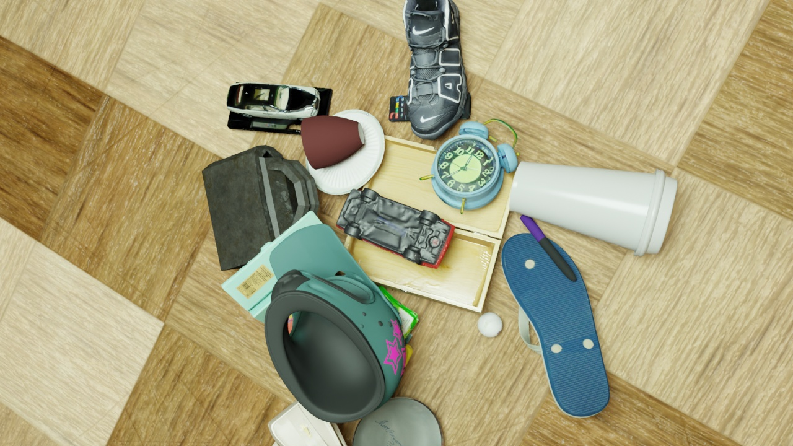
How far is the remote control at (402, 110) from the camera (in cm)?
96.6
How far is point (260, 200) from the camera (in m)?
0.933
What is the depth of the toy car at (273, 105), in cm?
99.9
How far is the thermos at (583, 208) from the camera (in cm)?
86.4
